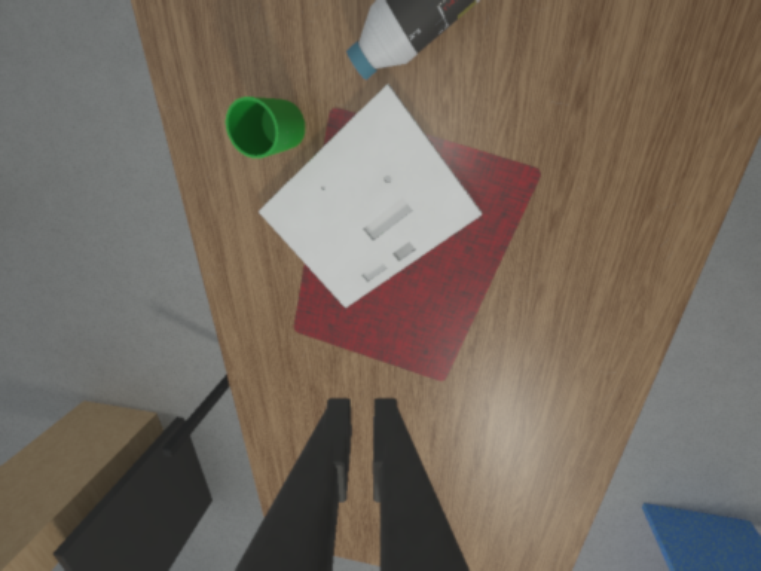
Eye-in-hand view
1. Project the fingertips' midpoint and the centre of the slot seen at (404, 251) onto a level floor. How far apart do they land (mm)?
~85 millimeters
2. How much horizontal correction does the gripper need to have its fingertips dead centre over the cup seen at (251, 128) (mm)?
~184 millimeters
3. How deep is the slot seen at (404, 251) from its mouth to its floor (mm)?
~10 millimeters
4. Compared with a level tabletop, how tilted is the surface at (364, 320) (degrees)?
~0 degrees
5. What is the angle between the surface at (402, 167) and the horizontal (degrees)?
~0 degrees
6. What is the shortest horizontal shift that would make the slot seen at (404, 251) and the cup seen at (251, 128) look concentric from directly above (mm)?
~198 millimeters
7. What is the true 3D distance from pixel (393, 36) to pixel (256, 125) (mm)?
~176 millimeters
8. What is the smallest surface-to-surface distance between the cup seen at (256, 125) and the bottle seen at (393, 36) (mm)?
~81 millimeters
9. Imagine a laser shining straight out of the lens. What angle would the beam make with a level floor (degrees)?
~61 degrees
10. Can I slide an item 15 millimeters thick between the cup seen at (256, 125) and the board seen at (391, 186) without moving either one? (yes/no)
yes
